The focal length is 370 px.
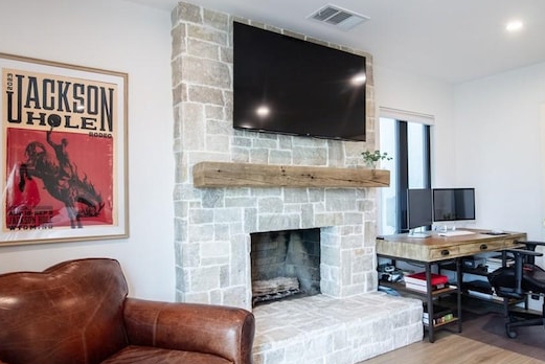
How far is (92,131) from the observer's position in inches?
91.0

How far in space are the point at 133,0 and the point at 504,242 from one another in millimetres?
3723

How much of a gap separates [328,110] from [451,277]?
2.47 metres

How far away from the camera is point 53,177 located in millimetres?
2176

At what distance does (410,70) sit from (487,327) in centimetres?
261

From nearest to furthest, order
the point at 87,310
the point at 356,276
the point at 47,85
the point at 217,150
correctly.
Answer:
the point at 87,310 < the point at 47,85 < the point at 217,150 < the point at 356,276

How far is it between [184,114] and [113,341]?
141 centimetres

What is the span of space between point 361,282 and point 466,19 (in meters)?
2.23

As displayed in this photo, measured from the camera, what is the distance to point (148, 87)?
2526 millimetres

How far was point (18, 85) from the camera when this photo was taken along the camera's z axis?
2.09 meters

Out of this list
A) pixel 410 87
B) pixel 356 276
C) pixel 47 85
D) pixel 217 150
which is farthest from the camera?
pixel 410 87

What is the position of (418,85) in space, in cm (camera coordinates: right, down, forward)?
(160, -105, 416)

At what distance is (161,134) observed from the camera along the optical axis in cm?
255

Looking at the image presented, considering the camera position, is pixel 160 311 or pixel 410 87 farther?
pixel 410 87

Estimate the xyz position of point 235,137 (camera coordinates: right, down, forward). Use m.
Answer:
(-0.26, -0.32, 2.69)

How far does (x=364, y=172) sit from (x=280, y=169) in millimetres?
844

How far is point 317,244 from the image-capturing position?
3.38m

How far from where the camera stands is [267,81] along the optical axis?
276 cm

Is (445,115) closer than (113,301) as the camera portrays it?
No

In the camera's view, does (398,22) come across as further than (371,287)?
No

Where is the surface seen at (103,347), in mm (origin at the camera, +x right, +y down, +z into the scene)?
(-804, 787, 1739)

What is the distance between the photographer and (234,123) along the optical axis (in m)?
2.63

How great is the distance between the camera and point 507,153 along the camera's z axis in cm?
402
